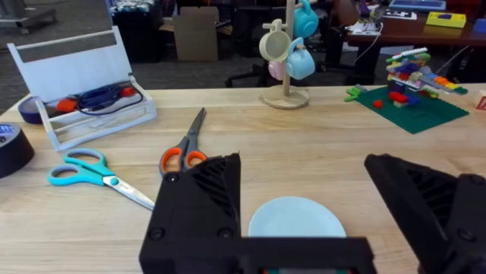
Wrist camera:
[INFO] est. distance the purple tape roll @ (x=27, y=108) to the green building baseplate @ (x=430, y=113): 31.7 inches
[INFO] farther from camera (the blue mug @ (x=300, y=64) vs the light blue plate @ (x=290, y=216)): the blue mug
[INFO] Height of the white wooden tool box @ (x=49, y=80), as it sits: 4.3 inches
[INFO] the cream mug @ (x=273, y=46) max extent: 3.1 inches
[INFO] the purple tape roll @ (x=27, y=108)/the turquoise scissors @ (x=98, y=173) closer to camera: the turquoise scissors
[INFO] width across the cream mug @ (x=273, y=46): 2.1 inches
